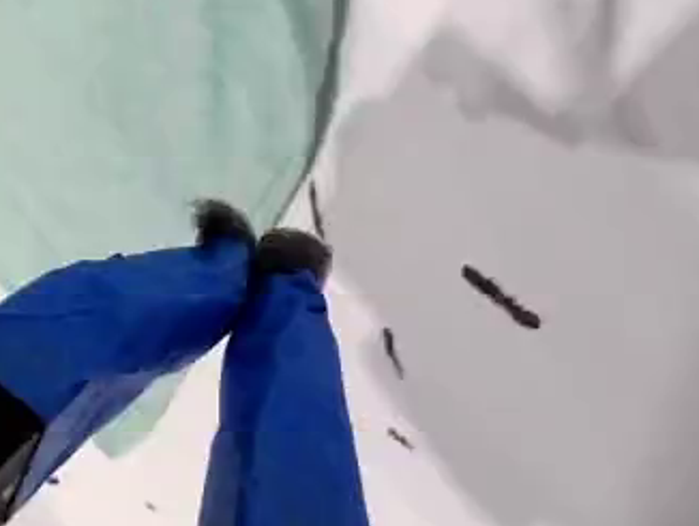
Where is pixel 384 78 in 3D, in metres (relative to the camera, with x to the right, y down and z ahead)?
(0.006, -0.035, 0.209)

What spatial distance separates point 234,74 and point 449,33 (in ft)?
0.178

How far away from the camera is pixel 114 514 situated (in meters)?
0.300

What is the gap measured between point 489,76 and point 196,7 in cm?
7.2

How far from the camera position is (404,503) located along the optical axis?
0.230 metres

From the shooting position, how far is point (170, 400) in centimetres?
27.1

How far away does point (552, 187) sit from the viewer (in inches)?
7.60

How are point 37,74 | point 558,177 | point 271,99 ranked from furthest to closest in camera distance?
point 37,74 → point 271,99 → point 558,177

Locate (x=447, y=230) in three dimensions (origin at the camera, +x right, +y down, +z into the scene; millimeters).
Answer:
(19, -6, 208)

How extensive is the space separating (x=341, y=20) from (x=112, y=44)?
0.065 m

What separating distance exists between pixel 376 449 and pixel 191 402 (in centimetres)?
5.8

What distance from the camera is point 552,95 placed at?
0.621ft

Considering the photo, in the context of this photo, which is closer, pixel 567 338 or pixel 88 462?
pixel 567 338

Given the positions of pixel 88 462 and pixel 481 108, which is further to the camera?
pixel 88 462

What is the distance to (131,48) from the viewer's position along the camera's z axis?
24.7cm

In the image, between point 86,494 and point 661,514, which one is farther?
point 86,494

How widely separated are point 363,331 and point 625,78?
0.249ft

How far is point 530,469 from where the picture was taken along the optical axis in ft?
0.688

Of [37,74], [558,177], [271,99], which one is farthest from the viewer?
[37,74]

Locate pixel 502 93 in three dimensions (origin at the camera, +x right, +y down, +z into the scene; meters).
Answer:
(0.027, -0.030, 0.195)

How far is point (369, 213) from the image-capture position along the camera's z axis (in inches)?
8.60

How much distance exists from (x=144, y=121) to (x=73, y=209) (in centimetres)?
3.9

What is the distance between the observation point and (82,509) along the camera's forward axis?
310 mm
